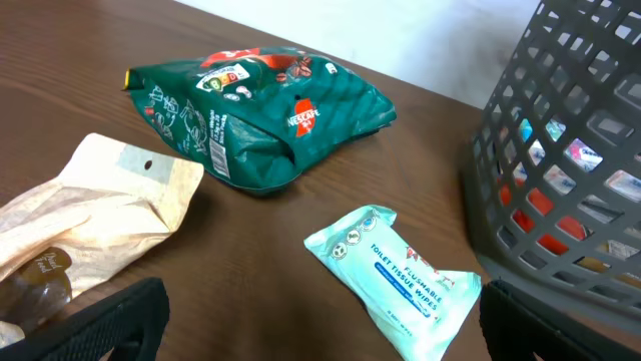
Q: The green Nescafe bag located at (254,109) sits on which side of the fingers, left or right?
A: Left
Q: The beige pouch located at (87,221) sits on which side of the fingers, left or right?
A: Left
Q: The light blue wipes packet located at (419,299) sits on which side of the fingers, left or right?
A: Right
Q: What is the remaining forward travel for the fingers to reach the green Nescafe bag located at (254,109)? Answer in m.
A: 0.204 m
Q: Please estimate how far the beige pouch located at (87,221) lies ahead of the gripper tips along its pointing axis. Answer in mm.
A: 91 mm
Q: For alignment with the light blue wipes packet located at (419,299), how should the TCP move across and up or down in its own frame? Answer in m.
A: Right by 0.066 m, then down by 0.096 m
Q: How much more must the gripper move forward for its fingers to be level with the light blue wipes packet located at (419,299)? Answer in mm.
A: 92 mm
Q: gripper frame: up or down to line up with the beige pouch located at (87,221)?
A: Down
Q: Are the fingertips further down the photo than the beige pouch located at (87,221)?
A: Yes
